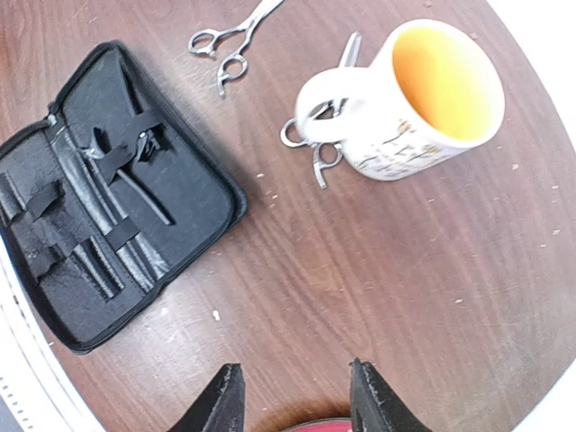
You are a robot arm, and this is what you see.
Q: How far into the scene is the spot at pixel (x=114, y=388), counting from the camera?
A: Roughly 23 centimetres
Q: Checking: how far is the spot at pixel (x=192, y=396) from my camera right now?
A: Roughly 24 centimetres
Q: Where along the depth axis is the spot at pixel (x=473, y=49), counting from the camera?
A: Roughly 16 centimetres
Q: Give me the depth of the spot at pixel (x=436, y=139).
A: Roughly 15 centimetres
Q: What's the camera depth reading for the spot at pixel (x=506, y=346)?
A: Roughly 27 centimetres
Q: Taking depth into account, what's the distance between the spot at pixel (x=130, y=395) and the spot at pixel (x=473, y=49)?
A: Roughly 40 centimetres
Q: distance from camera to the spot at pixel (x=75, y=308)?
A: Roughly 21 centimetres
